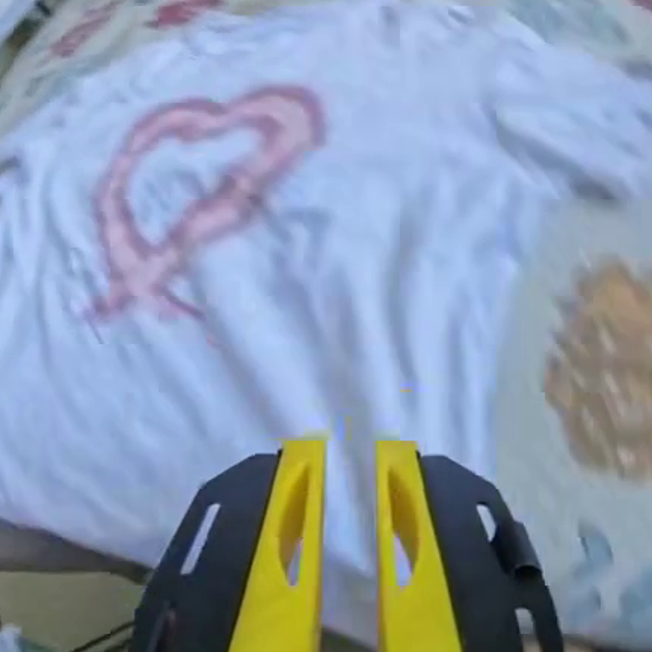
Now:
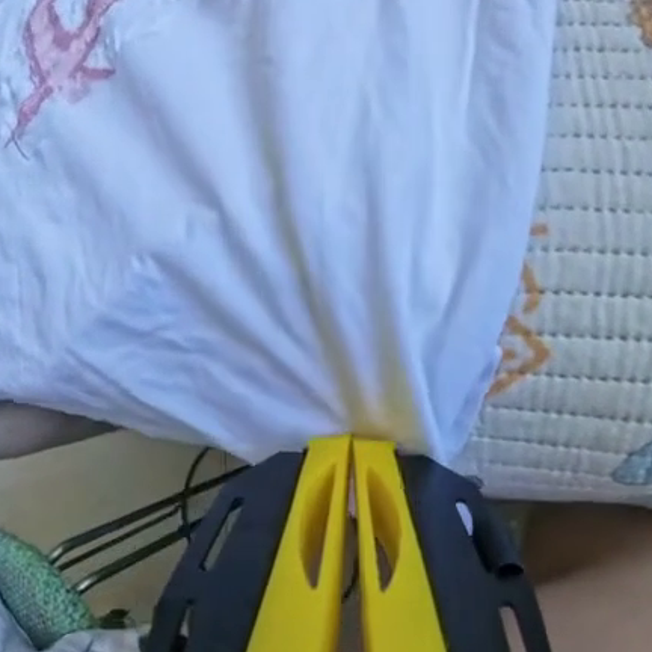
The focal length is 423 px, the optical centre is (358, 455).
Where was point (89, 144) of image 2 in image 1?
[185, 377]
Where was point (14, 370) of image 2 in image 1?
[80, 521]
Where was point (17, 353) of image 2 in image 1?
[91, 512]
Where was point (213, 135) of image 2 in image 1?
[298, 421]
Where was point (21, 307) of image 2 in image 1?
[106, 478]
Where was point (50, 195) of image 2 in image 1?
[142, 400]
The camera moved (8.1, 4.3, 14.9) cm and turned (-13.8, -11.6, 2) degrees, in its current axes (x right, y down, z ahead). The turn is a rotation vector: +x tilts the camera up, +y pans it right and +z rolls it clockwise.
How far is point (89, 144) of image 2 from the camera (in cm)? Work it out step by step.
Match in image 1: (185, 377)
Lens distortion: too large to triangulate
Depth ≈ 18.3 cm
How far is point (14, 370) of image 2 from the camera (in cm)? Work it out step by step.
Match in image 1: (80, 521)
Lens distortion: too large to triangulate
Depth ≈ 25.8 cm
